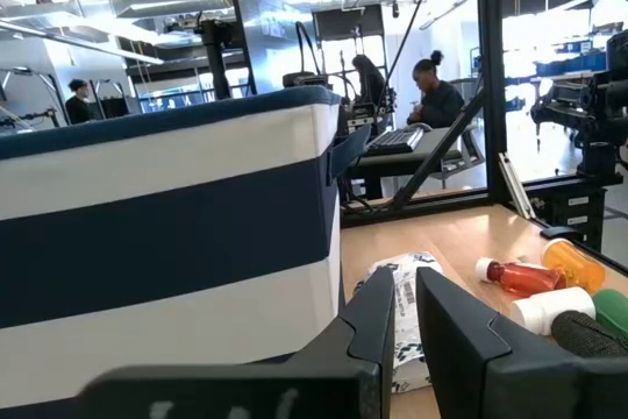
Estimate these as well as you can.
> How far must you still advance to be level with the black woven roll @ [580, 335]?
16.8 centimetres.
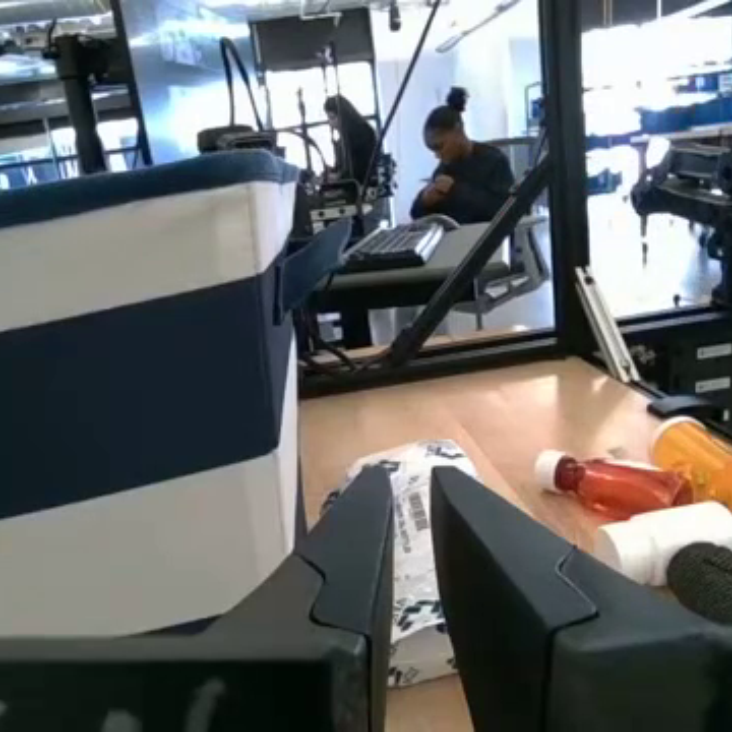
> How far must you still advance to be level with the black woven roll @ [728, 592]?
16.3 centimetres.
